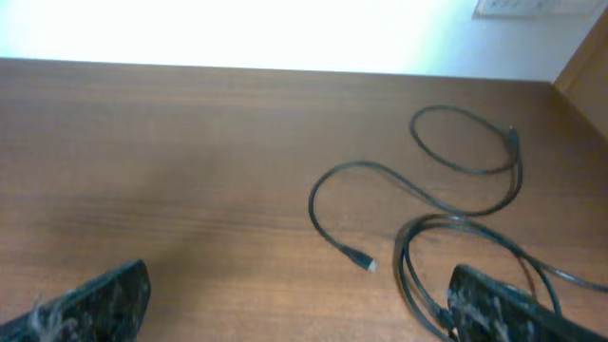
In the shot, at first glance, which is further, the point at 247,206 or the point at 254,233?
the point at 247,206

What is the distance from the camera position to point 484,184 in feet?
1.568

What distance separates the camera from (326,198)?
451mm

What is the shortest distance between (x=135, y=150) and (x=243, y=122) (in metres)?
0.186

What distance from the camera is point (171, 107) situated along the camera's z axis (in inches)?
23.04

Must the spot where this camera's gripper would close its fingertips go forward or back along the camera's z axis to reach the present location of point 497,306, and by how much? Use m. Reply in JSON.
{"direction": "back", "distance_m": 0.022}

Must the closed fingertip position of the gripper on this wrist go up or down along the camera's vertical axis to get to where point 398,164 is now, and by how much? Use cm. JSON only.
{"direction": "up", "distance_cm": 4.3}

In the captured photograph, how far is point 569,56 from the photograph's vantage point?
647 millimetres

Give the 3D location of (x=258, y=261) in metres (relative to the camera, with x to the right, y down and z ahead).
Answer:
(-0.052, 0.113, 0.380)

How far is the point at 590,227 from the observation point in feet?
1.412

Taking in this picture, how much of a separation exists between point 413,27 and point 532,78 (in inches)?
12.37

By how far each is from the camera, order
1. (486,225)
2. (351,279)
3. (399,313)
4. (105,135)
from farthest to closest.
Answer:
(105,135)
(486,225)
(351,279)
(399,313)

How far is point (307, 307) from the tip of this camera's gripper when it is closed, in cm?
27.7

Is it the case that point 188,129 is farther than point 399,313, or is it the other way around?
point 188,129

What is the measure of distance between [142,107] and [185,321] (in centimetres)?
41.7

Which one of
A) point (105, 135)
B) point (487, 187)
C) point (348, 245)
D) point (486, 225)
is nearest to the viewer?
point (348, 245)

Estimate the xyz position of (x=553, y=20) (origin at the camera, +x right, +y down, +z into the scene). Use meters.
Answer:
(0.491, -0.291, 0.595)

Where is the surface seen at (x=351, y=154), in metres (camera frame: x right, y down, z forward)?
(0.083, -0.026, 0.513)

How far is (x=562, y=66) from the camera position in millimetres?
662

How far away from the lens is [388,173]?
0.486 metres

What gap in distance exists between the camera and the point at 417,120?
22.91 inches

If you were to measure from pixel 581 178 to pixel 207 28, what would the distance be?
728 millimetres

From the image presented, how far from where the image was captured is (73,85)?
2.051ft

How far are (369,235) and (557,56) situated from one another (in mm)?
607

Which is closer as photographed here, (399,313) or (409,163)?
(399,313)

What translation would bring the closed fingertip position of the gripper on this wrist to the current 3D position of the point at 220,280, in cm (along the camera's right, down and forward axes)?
(-9.5, 9.6, 26.8)

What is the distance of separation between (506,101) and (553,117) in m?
0.088
